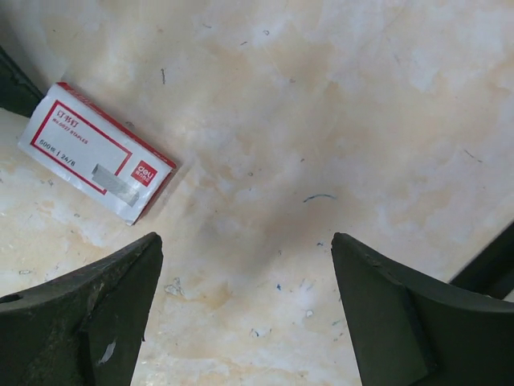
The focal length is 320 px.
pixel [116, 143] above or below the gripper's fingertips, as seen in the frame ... above
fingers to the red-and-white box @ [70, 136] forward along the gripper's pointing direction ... 0.042m
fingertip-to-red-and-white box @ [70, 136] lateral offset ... left by 0.089m
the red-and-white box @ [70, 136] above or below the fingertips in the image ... above
